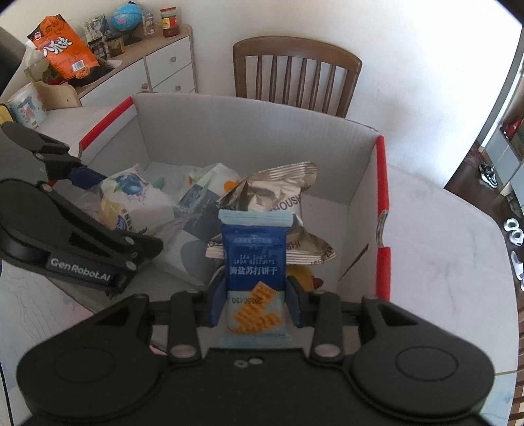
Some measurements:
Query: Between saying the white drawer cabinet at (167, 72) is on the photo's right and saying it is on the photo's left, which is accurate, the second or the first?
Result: The second
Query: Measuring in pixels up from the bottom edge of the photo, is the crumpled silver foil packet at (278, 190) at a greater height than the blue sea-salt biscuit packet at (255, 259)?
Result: Yes
